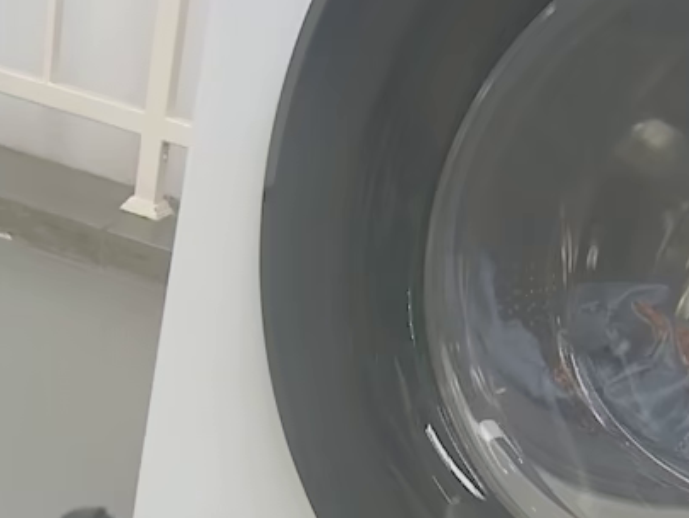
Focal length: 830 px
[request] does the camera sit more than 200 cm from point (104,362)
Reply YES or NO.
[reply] NO
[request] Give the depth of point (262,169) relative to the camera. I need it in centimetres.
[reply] 50.8 cm
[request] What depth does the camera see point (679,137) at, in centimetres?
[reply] 48.4 cm
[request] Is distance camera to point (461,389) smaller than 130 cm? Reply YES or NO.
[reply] YES
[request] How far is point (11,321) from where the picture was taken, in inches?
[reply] 46.8 in
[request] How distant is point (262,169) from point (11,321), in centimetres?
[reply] 82.0 cm
